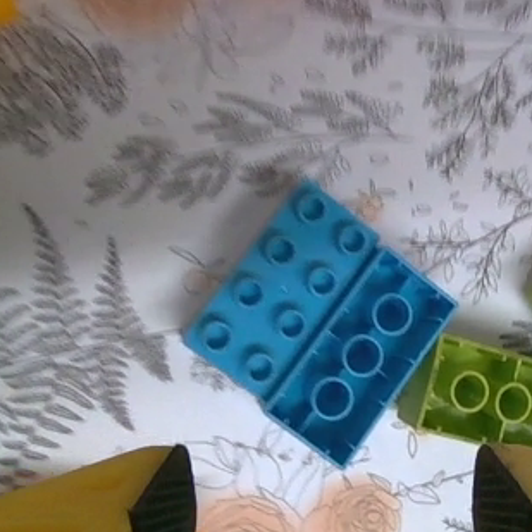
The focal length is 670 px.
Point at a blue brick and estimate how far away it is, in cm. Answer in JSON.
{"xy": [381, 333], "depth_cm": 21.4}
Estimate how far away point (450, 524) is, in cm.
23.4
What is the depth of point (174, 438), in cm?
21.6
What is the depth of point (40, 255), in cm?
21.0
